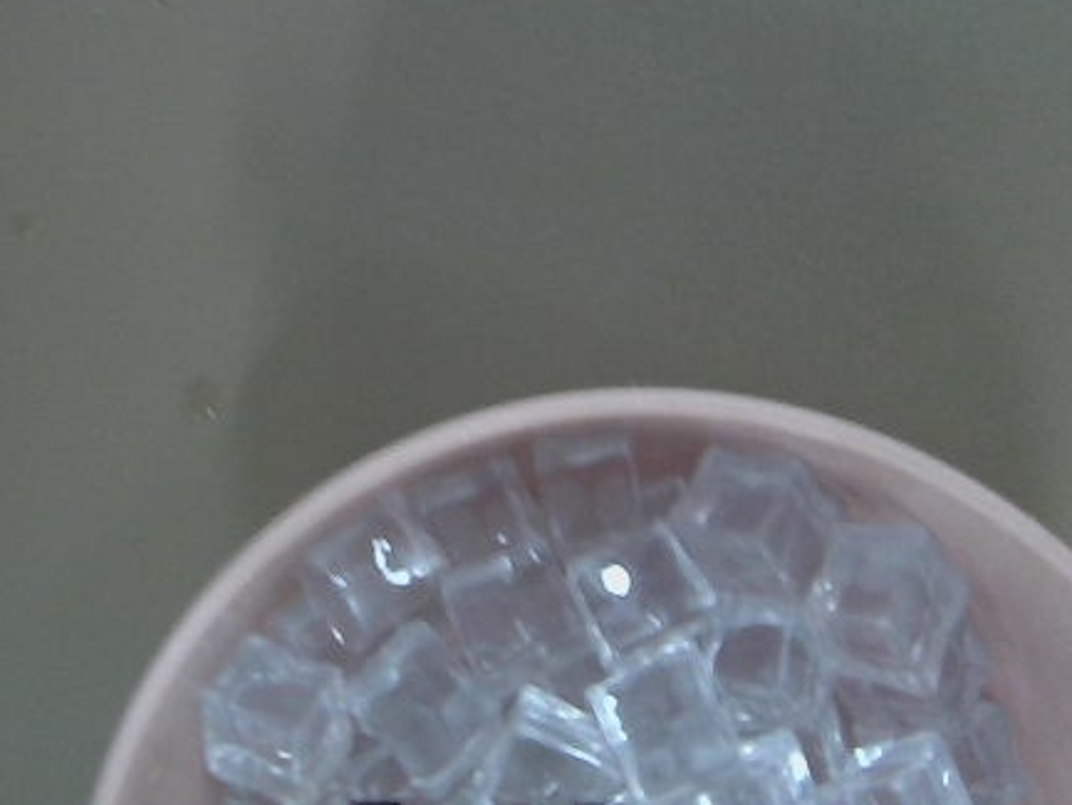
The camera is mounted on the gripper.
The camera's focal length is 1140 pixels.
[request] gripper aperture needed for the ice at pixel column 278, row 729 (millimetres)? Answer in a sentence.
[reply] The breadth of the ice at pixel column 278, row 729 is about 31 mm.
